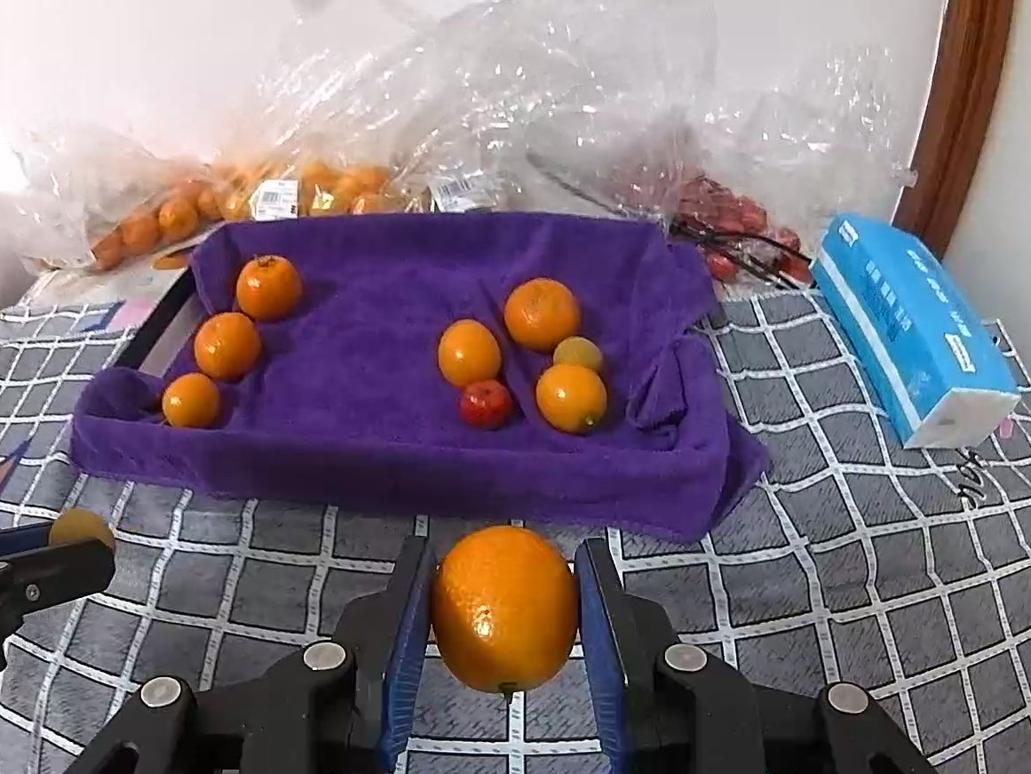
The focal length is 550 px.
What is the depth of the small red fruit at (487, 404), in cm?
27.5
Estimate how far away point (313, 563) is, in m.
0.225
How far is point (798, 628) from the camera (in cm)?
19.0
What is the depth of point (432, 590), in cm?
10.8
